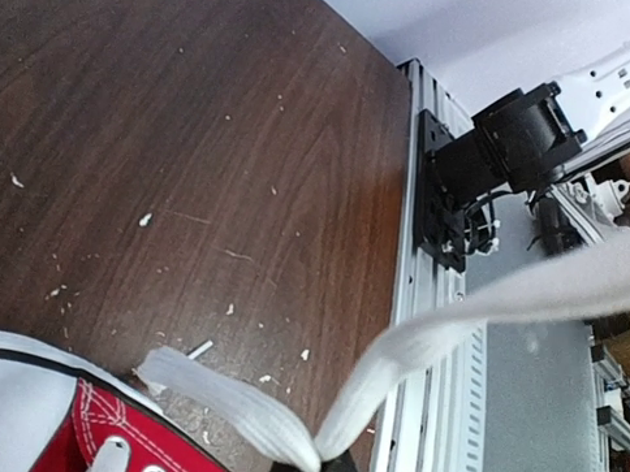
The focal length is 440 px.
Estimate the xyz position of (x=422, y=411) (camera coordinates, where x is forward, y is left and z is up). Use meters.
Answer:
(0.297, -0.079, -0.129)

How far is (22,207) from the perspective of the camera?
0.169 metres

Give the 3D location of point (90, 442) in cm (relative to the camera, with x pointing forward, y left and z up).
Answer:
(11.8, 7.2, -6.7)

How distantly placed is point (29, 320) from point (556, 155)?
37.7 cm

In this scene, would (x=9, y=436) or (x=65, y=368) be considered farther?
(x=65, y=368)

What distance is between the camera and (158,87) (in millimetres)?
248

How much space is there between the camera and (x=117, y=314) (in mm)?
184

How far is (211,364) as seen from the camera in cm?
20.7

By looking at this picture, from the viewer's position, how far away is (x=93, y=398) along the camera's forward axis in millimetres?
129

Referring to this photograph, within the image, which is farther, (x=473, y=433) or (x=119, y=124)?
(x=473, y=433)

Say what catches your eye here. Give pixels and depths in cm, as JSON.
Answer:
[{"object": "shoe", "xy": [38, 453], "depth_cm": 10.6}]

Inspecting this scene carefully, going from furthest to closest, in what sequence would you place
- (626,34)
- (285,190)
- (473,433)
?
(626,34)
(473,433)
(285,190)

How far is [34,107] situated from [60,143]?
0.026 m

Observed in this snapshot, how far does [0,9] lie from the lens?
186mm

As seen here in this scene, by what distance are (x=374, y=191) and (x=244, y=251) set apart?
0.153 m

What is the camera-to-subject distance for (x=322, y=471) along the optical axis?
7.8cm

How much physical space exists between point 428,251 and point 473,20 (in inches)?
13.21

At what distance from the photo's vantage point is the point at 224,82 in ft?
0.952
